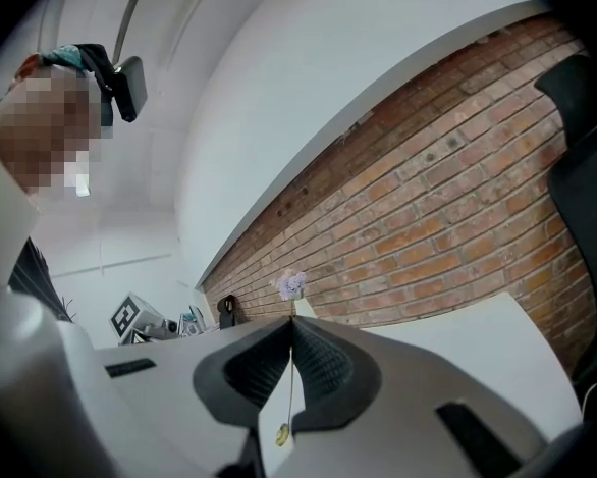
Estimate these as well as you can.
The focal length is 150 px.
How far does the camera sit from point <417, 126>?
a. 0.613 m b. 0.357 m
b
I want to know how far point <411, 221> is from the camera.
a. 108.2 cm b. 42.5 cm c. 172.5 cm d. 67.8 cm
b
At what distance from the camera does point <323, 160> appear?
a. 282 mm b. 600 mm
b
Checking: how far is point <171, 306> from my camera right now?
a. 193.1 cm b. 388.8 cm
a
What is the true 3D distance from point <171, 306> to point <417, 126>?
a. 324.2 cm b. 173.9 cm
a
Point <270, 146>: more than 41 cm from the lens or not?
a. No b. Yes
b
